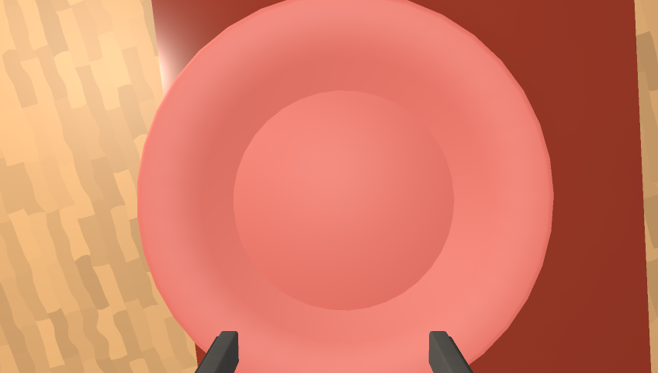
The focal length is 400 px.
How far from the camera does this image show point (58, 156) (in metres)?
0.257

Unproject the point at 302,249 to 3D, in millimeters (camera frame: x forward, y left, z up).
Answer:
(255, 17, -41)

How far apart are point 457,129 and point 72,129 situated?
24.6cm

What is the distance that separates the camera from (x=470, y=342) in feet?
0.790

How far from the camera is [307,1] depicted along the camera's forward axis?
22.5 cm

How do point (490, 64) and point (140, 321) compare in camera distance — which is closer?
point (490, 64)

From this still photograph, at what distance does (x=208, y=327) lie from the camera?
9.52 inches

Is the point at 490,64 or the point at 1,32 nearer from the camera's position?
the point at 490,64

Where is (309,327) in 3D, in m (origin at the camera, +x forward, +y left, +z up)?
(0.254, 0.013, -0.091)

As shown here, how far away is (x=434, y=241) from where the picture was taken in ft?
0.834

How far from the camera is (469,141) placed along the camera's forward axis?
0.245m

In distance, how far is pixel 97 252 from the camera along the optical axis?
261mm

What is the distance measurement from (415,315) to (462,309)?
0.095 ft

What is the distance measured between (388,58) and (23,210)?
25.5 centimetres

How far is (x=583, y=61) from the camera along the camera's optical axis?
0.250 m

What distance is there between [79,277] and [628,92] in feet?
1.232
